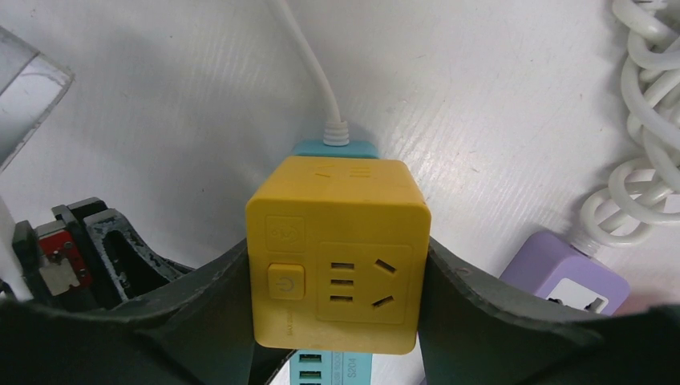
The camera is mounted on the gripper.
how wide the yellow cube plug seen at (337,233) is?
approx. 5.7 centimeters

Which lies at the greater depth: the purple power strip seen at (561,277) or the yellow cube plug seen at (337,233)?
the purple power strip

